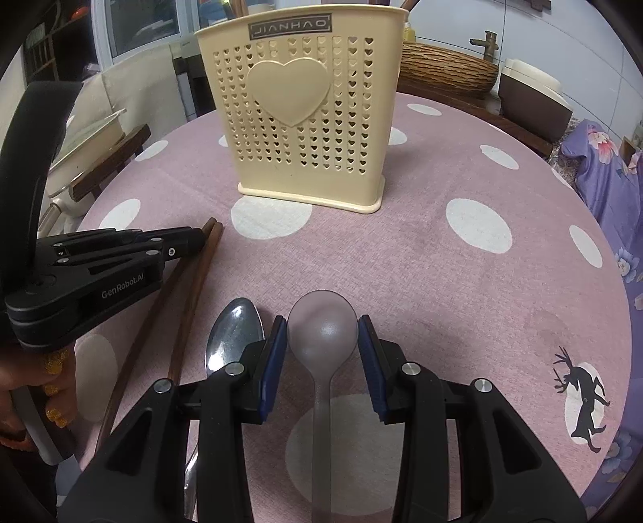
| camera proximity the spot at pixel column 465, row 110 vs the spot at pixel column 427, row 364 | the spot at pixel column 427, row 364 |
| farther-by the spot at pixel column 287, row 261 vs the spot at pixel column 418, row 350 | 4.2 cm |
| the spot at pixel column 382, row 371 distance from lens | 7.5 cm |
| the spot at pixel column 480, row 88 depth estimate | 50.6 cm |
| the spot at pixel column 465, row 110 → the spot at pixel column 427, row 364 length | 68.8 cm |
